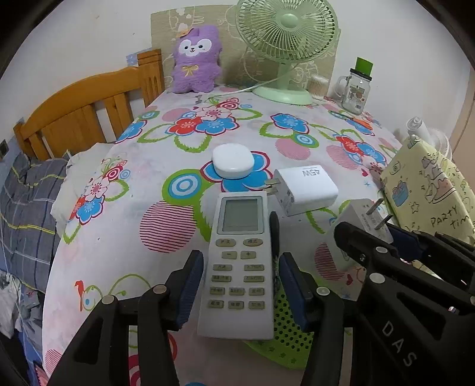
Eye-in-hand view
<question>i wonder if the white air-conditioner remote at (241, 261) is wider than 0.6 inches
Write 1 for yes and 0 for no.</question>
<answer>1</answer>
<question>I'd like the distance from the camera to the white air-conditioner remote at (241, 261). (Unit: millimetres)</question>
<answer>105 millimetres</answer>
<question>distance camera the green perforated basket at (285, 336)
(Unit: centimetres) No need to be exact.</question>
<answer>10 centimetres</answer>
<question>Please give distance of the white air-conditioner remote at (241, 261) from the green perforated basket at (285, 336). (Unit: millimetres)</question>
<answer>66 millimetres</answer>
